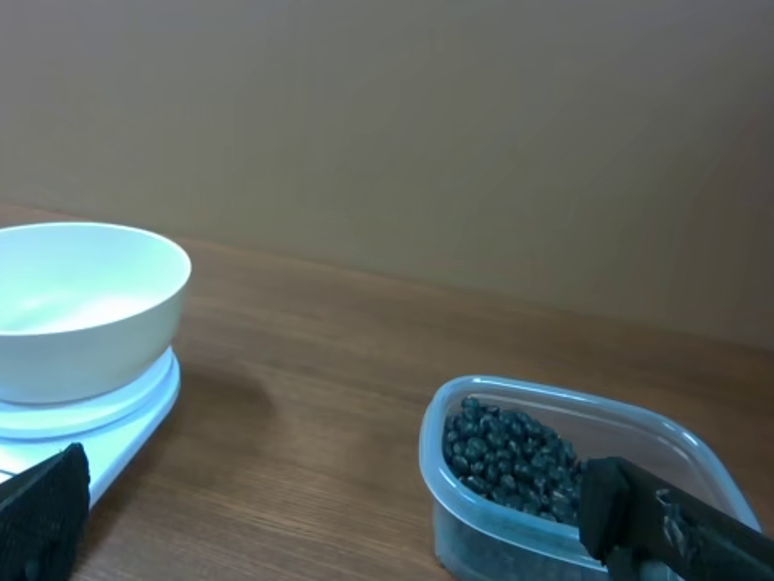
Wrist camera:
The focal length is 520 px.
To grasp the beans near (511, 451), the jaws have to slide right.
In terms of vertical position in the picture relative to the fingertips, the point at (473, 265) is further up.
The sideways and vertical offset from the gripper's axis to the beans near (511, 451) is 4 inches to the right and 5 inches down.
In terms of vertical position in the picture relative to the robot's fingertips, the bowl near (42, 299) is further up.
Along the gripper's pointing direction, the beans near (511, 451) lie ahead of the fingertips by 6 inches.
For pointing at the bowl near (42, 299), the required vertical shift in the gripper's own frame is down.
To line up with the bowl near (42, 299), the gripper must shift left.
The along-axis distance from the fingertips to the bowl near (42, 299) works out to 11 inches.
